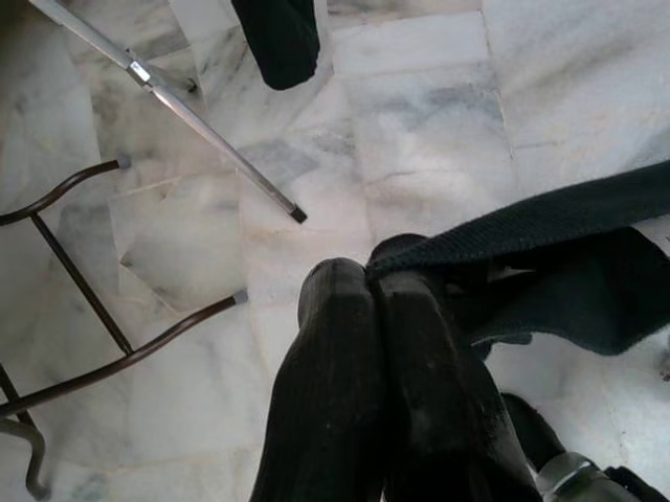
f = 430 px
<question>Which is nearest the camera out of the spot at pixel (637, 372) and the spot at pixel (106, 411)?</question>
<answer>the spot at pixel (637, 372)</answer>
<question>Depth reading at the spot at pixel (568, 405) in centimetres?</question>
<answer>64.9 cm</answer>
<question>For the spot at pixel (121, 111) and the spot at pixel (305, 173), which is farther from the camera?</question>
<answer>the spot at pixel (121, 111)</answer>
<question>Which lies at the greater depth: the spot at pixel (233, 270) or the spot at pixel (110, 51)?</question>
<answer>the spot at pixel (233, 270)</answer>
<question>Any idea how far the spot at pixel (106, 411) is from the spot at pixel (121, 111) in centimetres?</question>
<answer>68.8 cm</answer>
